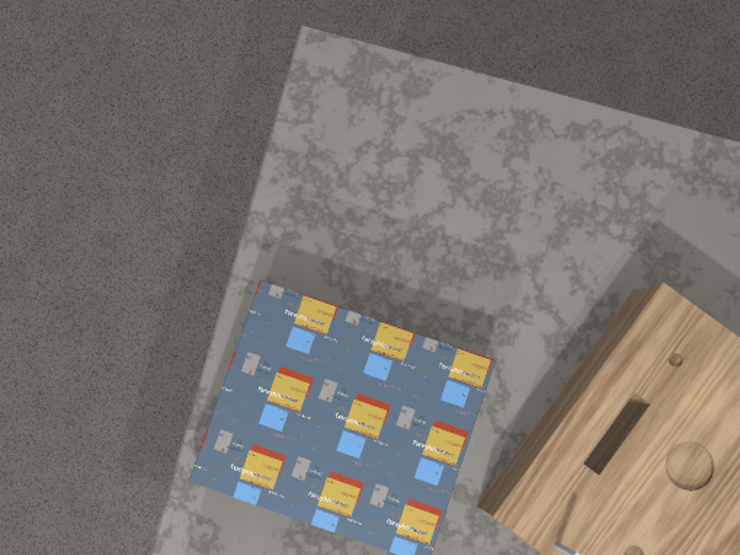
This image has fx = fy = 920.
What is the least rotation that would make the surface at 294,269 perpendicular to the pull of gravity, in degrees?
0°
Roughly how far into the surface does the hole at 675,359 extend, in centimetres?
0.5 cm
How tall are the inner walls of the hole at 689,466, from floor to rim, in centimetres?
0.5 cm
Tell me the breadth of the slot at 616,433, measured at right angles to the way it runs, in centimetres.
1.4 cm
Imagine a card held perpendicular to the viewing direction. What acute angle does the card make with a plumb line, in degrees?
81°
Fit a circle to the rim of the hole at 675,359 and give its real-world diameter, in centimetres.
1.0 cm
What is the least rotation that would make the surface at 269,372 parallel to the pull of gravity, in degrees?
90°
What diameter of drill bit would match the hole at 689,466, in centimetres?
3.4 cm
